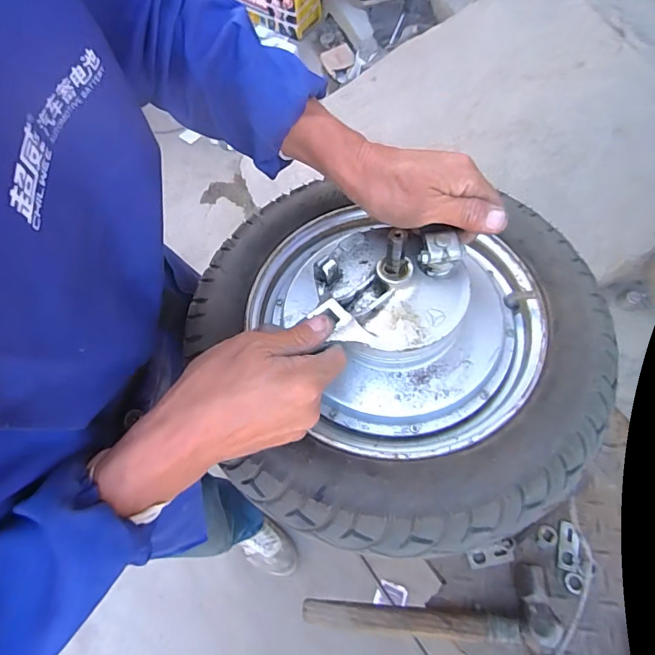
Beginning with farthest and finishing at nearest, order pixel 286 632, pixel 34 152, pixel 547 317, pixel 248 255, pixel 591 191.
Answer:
1. pixel 591 191
2. pixel 286 632
3. pixel 248 255
4. pixel 547 317
5. pixel 34 152

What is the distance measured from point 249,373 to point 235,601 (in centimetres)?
133.6

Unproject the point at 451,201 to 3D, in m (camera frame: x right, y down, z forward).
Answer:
(0.096, -0.097, 0.348)

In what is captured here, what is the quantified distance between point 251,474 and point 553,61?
1.81 m

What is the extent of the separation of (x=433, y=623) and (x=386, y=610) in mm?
59

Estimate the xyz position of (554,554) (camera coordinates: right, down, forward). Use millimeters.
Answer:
(311, 311, 618)

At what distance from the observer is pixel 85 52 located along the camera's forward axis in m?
0.23

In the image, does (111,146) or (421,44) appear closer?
(111,146)

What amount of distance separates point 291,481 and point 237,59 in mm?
320

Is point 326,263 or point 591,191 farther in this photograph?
point 591,191

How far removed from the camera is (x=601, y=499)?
2.147ft

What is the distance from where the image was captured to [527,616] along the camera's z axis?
1.835 feet

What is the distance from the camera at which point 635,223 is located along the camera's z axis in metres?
1.37

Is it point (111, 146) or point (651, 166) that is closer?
point (111, 146)

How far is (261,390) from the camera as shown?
0.28m

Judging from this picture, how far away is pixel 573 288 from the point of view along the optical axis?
1.348 feet

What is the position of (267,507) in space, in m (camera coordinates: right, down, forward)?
(-0.047, 0.140, 0.350)

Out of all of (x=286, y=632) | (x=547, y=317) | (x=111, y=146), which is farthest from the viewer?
(x=286, y=632)

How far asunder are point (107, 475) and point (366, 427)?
0.650 feet

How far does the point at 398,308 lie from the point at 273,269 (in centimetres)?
15.4

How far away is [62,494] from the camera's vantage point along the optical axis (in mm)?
248

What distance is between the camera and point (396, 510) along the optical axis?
0.32 m

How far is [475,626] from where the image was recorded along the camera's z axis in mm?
554
